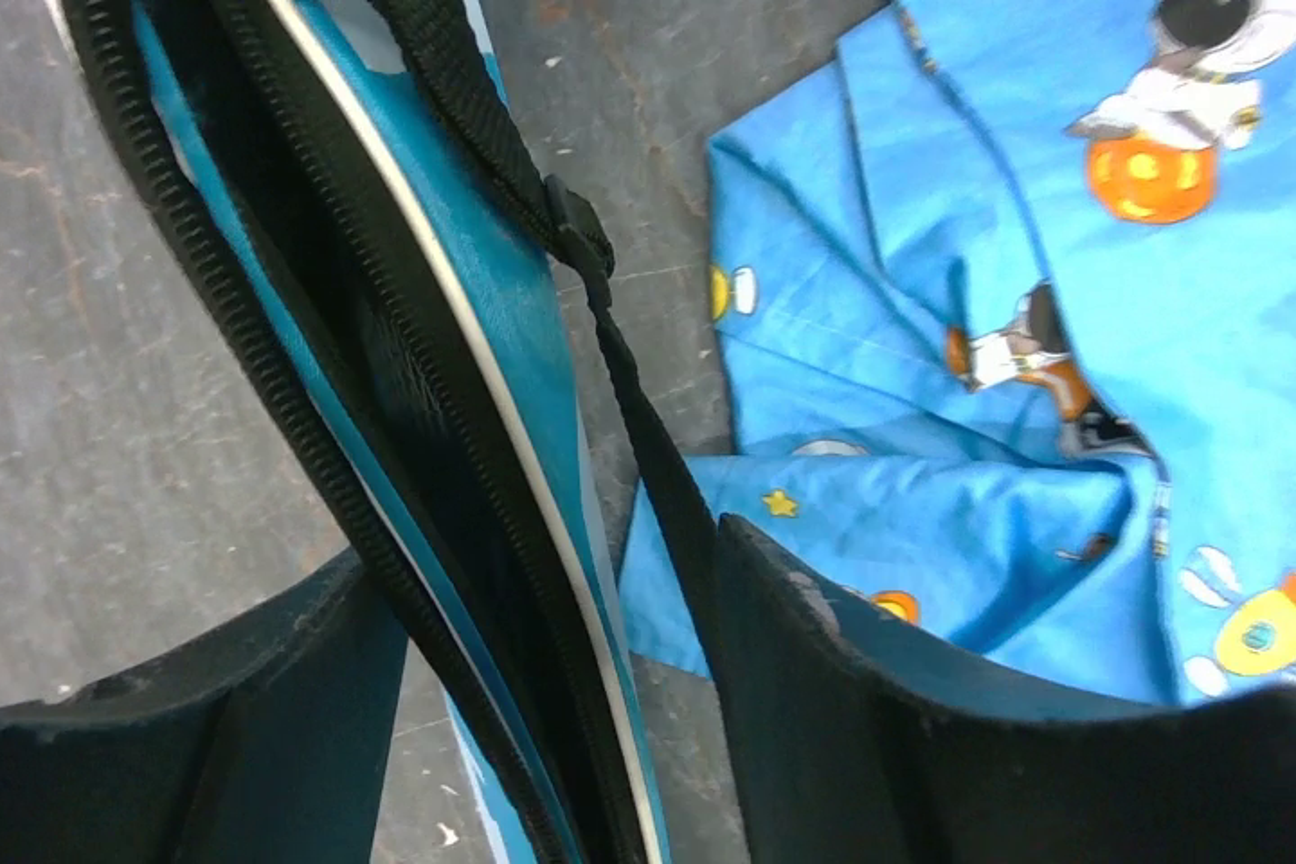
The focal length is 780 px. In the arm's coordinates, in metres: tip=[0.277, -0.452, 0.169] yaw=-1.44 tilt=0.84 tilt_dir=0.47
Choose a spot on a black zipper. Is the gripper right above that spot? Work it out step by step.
Black zipper: at (103, 40)
Going straight down, the gripper lands at: (563, 531)
Offset right in the image ≈ -0.018 m
Offset up in the image ≈ 0.064 m
Image right, in the arm's axes = (cos(yaw), sin(yaw)) = (cos(-1.44), sin(-1.44)) = (0.130, -0.991)
Image up, in the arm's axes = (-sin(yaw), cos(yaw)) = (0.991, 0.130)
Move = offset right * image right + offset up * image up = -0.018 * (0.130, -0.991) + 0.064 * (0.991, 0.130) = (0.061, 0.026) m
Target = tip + move = (0.277, -0.452) + (0.061, 0.026) = (0.338, -0.426) m
Distance to move = sqrt(0.061^2 + 0.026^2) = 0.066 m
Lined up (within 0.02 m)? 0.066 >= 0.02, so no
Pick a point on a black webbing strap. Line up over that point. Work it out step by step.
Black webbing strap: at (479, 103)
Going straight down, the gripper lands at: (563, 531)
Offset right in the image ≈ 0.000 m
Offset up in the image ≈ 0.069 m
Image right, in the arm's axes = (cos(yaw), sin(yaw)) = (cos(-1.44), sin(-1.44)) = (0.130, -0.991)
Image up, in the arm's axes = (-sin(yaw), cos(yaw)) = (0.991, 0.130)
Move = offset right * image right + offset up * image up = 0.000 * (0.130, -0.991) + 0.069 * (0.991, 0.130) = (0.068, 0.009) m
Target = tip + move = (0.277, -0.452) + (0.068, 0.009) = (0.345, -0.443) m
Distance to move = sqrt(0.068^2 + 0.009^2) = 0.069 m
Lined up before the move (within 0.02 m)? 0.069 >= 0.02, so no
